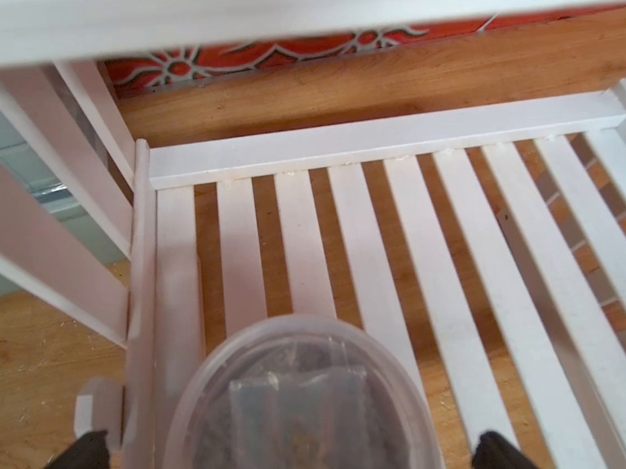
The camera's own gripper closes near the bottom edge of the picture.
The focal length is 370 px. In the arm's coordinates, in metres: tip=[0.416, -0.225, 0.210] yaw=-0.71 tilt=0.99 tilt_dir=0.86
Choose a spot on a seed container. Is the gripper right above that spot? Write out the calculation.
Seed container: pixel (300, 446)
Going straight down, the gripper lands at: (286, 448)
Offset right in the image ≈ 0.004 m
Offset up in the image ≈ 0.000 m
Image right, in the arm's axes = (cos(yaw), sin(yaw)) = (cos(-0.71), sin(-0.71)) = (0.758, -0.652)
Image up, in the arm's axes = (-sin(yaw), cos(yaw)) = (0.652, 0.758)
Move = offset right * image right + offset up * image up = 0.004 * (0.758, -0.652) + 0.000 * (0.652, 0.758) = (0.003, -0.003) m
Target = tip + move = (0.416, -0.225) + (0.003, -0.003) = (0.419, -0.228) m
Distance to move = sqrt(0.003^2 + (-0.003)^2) = 0.004 m
Lined up (within 0.02 m)? 0.004 < 0.02, so yes
